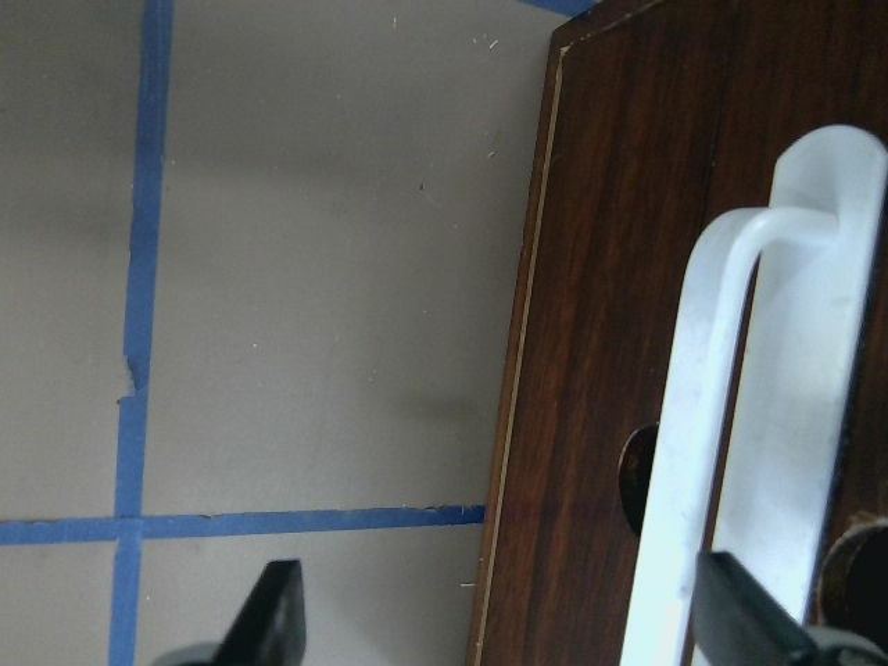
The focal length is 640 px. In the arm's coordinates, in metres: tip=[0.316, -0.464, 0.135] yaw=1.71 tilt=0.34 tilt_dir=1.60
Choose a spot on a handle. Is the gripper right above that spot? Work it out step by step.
Handle: pixel (812, 242)
Spot straight below the gripper: (372, 427)
Offset right in the image ≈ 0.073 m
Offset up in the image ≈ 0.081 m
Image right, in the arm's axes = (cos(yaw), sin(yaw)) = (cos(1.71), sin(1.71)) = (-0.139, 0.990)
Image up, in the arm's axes = (-sin(yaw), cos(yaw)) = (-0.990, -0.139)
Move = offset right × image right + offset up × image up = 0.073 × (-0.139, 0.990) + 0.081 × (-0.990, -0.139) = (-0.090, 0.061) m
Target = tip + move = (0.316, -0.464) + (-0.090, 0.061) = (0.226, -0.403) m
Distance to move = √((-0.090)² + 0.061²) = 0.109 m
Lined up (within 0.02 m)? 0.109 ≥ 0.02, so no
